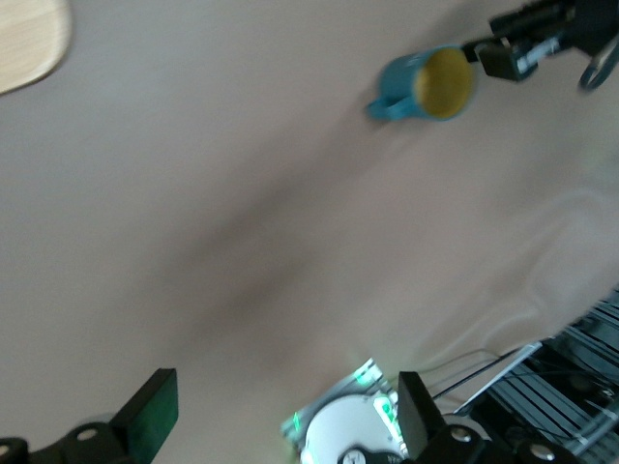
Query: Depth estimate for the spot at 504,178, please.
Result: 60.5 centimetres
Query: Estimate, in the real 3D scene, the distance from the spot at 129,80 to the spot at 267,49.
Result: 15.9 centimetres
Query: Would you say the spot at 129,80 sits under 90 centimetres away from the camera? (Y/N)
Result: Y
